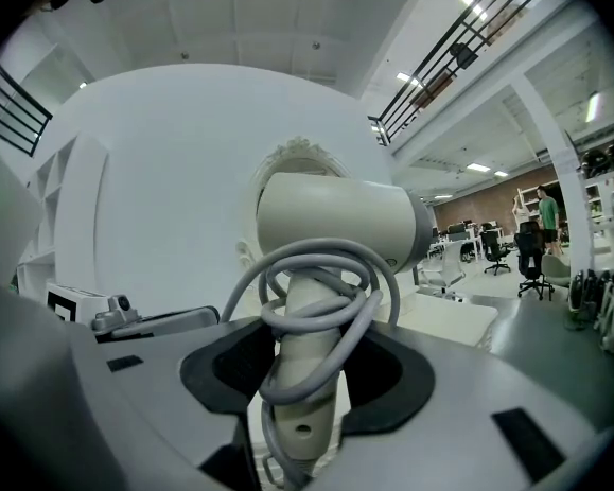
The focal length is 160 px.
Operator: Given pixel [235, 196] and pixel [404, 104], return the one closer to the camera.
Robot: Pixel [235, 196]
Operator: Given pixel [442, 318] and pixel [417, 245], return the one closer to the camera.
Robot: Pixel [417, 245]
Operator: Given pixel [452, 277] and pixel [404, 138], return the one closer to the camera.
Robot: Pixel [452, 277]
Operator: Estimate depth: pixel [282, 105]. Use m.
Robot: 0.689 m
